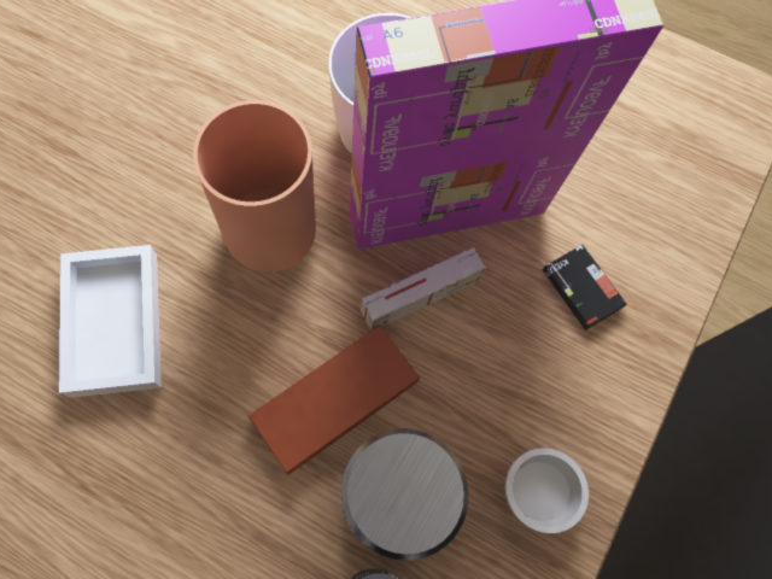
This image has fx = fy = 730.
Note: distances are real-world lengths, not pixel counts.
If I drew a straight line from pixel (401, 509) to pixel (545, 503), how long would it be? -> about 10.8 cm
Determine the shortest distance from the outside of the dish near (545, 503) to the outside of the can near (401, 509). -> about 2.7 cm
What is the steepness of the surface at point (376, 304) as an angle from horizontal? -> about 0 degrees
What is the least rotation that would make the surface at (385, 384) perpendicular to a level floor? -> about 90 degrees
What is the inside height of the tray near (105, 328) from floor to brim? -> about 1.4 cm
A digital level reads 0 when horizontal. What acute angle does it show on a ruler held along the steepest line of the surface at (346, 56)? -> about 87 degrees
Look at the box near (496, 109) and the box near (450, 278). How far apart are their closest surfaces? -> about 2.7 cm
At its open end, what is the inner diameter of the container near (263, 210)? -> about 7.0 cm
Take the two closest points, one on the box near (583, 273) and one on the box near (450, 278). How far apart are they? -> about 5.1 cm
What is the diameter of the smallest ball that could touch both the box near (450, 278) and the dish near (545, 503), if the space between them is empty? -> about 12.8 cm
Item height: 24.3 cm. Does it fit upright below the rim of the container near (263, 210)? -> no
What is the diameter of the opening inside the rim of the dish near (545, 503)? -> about 4.7 cm
